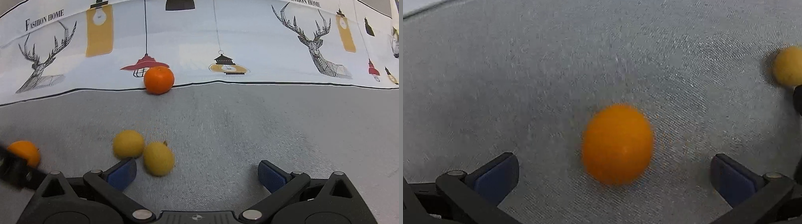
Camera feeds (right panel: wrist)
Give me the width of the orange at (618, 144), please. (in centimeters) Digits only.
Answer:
3
